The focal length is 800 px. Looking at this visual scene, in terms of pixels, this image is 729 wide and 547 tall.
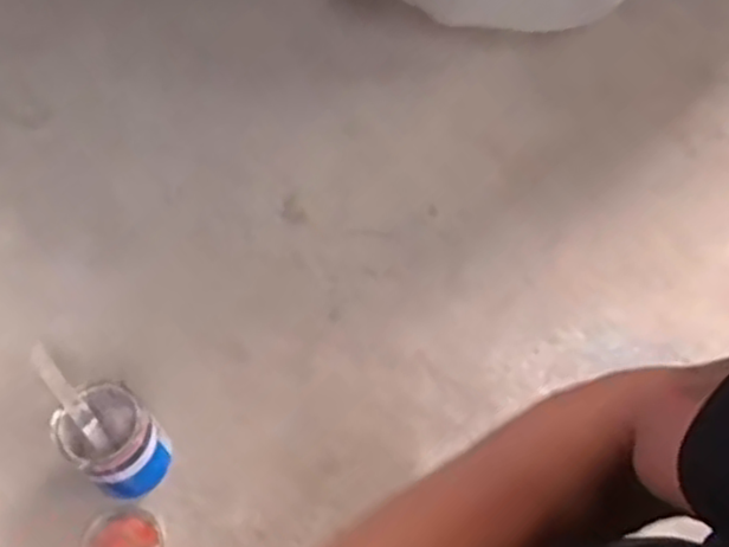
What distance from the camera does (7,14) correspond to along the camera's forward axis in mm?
2225

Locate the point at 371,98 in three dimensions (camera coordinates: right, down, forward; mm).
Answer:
(15, -405, 1851)

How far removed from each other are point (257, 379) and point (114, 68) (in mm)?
1028

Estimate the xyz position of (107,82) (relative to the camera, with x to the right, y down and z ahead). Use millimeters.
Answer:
(-670, -497, 2063)

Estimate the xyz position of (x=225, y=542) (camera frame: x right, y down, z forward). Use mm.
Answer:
(-255, 494, 1460)

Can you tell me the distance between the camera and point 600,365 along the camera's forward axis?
1588 mm

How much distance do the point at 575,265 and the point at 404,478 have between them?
0.563 metres

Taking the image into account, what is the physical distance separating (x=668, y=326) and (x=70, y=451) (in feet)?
3.731

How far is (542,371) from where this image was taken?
157.9cm

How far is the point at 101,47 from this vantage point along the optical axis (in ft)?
7.271

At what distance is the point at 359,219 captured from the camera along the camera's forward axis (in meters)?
1.784

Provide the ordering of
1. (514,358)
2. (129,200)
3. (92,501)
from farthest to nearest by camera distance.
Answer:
(129,200) → (514,358) → (92,501)

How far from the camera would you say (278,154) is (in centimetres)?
193.7

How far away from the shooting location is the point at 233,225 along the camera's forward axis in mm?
1926

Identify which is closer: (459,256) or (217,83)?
(459,256)

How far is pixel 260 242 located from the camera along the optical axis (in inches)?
74.21

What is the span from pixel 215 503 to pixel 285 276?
21.89 inches

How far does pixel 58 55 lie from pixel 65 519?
1.359m

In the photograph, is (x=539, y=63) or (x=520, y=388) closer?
(x=520, y=388)

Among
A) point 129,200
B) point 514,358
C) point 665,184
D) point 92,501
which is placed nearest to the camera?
point 92,501

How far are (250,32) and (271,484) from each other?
1188 millimetres

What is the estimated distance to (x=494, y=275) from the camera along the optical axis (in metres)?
1.700

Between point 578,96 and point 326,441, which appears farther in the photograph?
point 578,96
